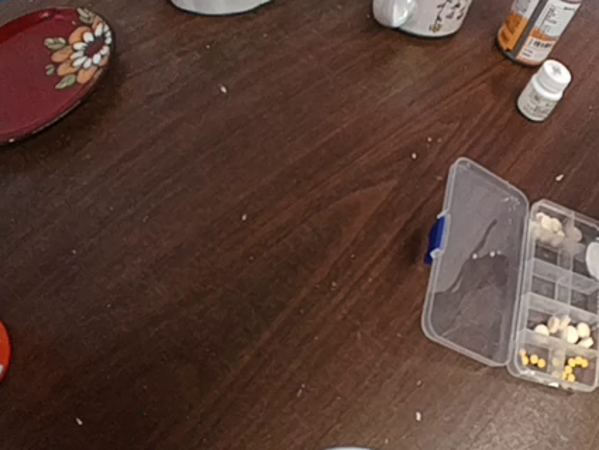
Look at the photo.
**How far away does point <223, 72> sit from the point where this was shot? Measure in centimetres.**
36.2 centimetres

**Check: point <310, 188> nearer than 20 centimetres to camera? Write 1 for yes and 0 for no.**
0

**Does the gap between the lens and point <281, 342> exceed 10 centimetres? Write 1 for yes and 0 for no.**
1

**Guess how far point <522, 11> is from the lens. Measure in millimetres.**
360 millimetres

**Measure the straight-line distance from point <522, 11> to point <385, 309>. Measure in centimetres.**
29.1 centimetres

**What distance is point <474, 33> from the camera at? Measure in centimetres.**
41.5 centimetres

